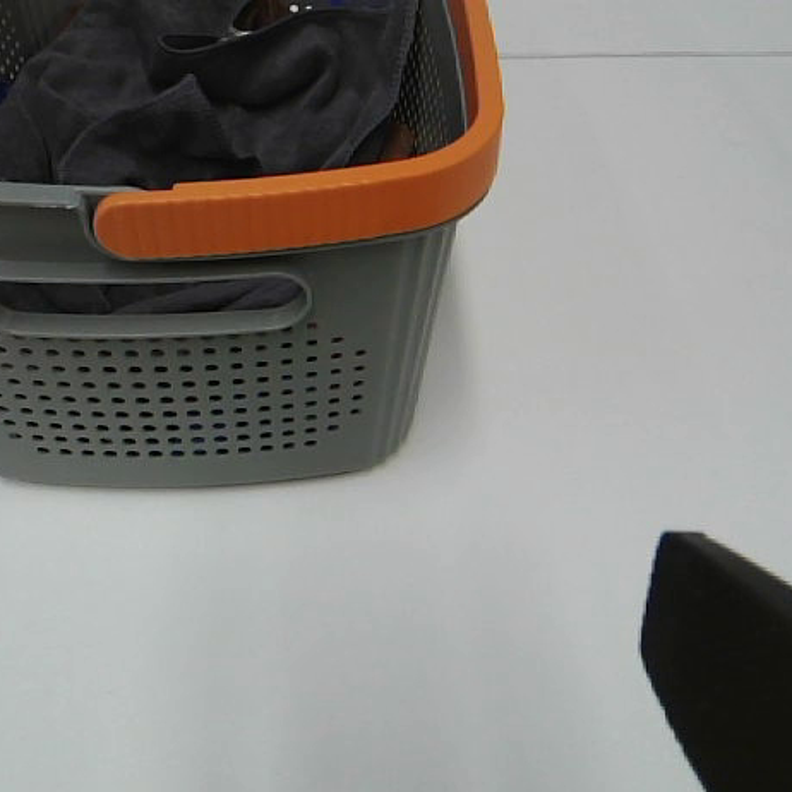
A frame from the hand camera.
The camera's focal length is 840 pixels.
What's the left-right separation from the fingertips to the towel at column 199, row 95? Left 55 millimeters.
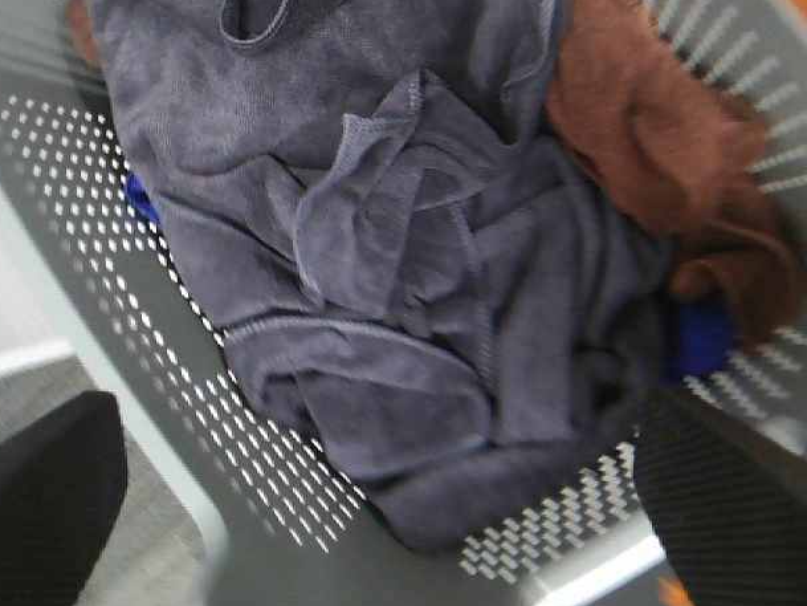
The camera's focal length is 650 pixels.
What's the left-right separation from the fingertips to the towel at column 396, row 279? Right 12 millimeters.
